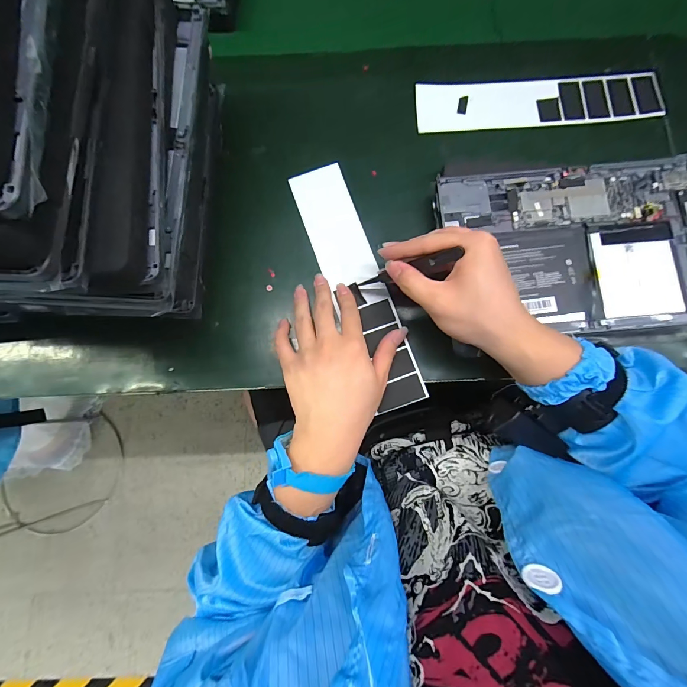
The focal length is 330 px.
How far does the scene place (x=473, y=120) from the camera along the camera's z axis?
37.3 cm

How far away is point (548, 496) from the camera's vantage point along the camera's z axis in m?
0.233

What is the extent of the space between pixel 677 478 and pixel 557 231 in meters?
0.228

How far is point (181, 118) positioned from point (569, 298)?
0.368 metres

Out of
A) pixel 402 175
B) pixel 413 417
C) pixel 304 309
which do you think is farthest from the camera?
pixel 413 417

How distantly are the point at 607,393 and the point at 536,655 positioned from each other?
185mm

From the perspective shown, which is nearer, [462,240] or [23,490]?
[462,240]

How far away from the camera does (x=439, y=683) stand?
162 mm

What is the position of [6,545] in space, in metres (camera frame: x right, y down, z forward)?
(-0.946, 0.569, 0.940)

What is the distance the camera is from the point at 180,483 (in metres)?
1.015

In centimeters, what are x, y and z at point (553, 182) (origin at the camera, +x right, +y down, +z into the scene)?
(20.7, -15.9, 33.0)

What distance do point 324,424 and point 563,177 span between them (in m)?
0.332

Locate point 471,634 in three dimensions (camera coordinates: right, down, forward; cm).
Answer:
(6.6, 15.0, 17.3)

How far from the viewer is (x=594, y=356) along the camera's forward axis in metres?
0.257

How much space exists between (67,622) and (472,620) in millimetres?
1286

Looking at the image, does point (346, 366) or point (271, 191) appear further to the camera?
point (271, 191)

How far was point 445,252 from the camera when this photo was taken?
0.259 meters

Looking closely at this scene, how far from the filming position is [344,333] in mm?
298

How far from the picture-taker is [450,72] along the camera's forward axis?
378 mm

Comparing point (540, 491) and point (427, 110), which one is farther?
point (427, 110)

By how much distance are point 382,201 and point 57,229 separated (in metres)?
0.280

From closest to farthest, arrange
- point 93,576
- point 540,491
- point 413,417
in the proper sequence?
point 540,491 → point 413,417 → point 93,576

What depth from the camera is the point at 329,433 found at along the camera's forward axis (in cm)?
27.3
